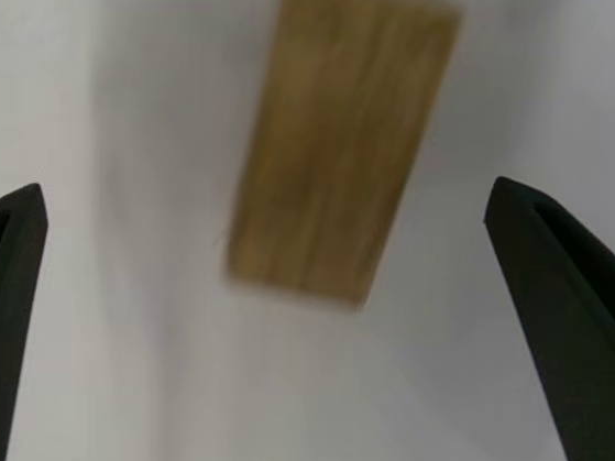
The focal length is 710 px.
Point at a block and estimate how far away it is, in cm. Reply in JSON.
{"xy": [344, 130], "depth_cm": 11.8}
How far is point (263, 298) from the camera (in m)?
0.173
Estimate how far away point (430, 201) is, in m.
0.158
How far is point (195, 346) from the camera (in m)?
0.181
